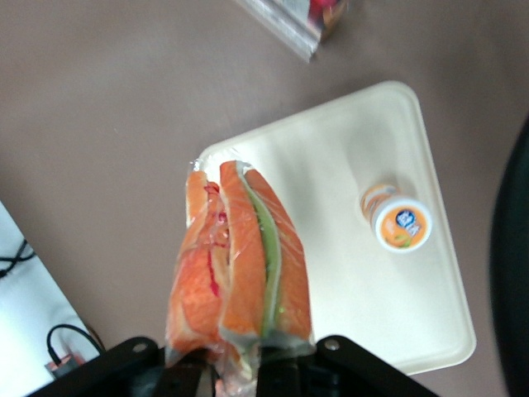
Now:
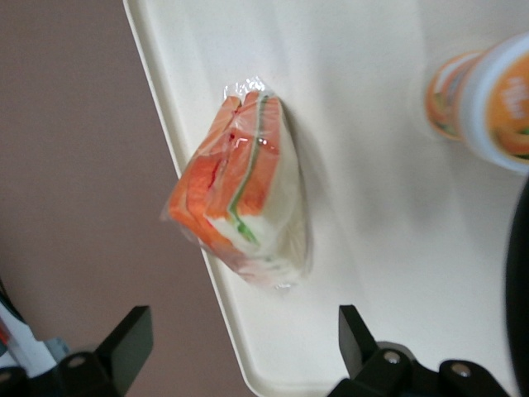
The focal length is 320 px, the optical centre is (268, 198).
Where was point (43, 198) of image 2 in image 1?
[137, 285]
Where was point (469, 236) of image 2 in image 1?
[398, 271]
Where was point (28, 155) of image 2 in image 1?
[128, 259]
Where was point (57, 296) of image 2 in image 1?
hidden
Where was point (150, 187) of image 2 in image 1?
hidden
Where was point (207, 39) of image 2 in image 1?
hidden
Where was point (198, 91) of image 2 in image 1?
hidden
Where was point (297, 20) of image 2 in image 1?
[291, 175]
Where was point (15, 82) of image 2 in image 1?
[122, 218]
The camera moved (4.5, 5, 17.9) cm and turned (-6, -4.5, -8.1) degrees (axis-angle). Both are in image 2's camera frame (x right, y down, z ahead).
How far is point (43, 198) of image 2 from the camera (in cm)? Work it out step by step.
Match in image 1: (137, 285)
Lens distortion: small
Without the rotation = (137, 285) rotated by (6, 4.5, 8.1) degrees = (160, 232)
Disparity in x = 160 - 43 = 117 px
Pixels from centre = 160 - 268 = -108 px
Depth = (focal length * move right - pixels from centre * move ahead) / disparity = (320 * 4.5 - (-108) * 17.9) / 117 = (1440 - (-1933.2)) / 117 = 3373.2 / 117 = 28.8 cm
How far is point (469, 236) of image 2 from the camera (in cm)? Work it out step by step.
Match in image 1: (398, 271)
Lens distortion: small
Without the rotation = (398, 271) rotated by (6, 4.5, 8.1) degrees = (415, 258)
Disparity in x = 415 - 469 = -54 px
Pixels from centre = 415 - 268 = 147 px
Depth = (focal length * move right - pixels from centre * move ahead) / disparity = (320 * 4.5 - 147 * 17.9) / (-54) = (1440 - 2631.3) / (-54) = -1191.3 / (-54) = 22.1 cm
